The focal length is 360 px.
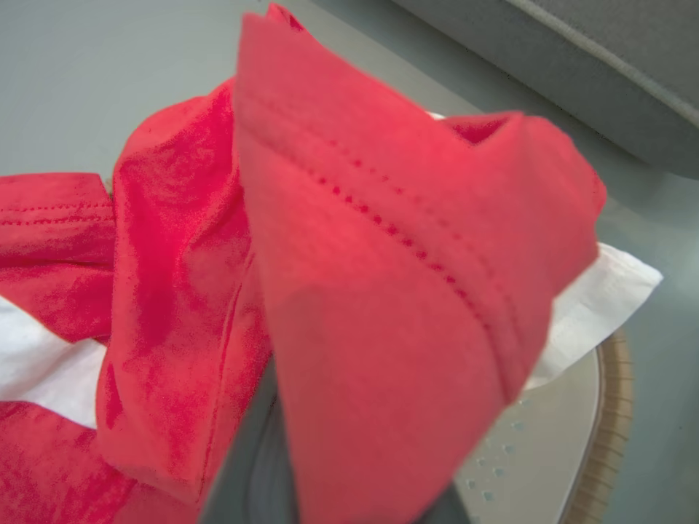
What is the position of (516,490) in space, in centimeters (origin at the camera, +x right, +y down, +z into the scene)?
(7.3, 10.0, 16.0)

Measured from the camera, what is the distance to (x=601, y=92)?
0.954ft

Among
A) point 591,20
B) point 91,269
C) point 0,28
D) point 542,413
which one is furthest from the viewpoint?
point 0,28

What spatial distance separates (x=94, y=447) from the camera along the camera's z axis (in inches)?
5.93

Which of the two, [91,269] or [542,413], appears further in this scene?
[542,413]

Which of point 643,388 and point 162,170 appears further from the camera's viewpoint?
point 643,388

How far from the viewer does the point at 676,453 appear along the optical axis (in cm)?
32.0

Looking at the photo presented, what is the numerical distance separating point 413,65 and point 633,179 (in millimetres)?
264

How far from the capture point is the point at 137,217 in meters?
0.14

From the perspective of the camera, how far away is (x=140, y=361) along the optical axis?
0.448 ft

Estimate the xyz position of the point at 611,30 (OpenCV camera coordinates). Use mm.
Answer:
(183, -162, 246)

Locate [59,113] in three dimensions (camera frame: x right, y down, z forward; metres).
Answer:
(-0.273, -0.140, 0.303)

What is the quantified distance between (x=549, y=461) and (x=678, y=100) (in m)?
0.27

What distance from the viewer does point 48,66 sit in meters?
0.31

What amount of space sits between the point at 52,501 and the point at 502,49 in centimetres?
42.8

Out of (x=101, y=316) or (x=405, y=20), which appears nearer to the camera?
(x=101, y=316)

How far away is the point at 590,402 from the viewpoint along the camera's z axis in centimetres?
15.6

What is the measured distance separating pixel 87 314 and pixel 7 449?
0.216 ft

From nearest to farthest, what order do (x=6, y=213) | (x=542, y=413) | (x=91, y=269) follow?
(x=6, y=213), (x=91, y=269), (x=542, y=413)

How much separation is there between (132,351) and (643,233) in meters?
0.46

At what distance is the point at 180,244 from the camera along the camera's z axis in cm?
15.5

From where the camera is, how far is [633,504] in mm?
301

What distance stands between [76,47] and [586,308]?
0.47m
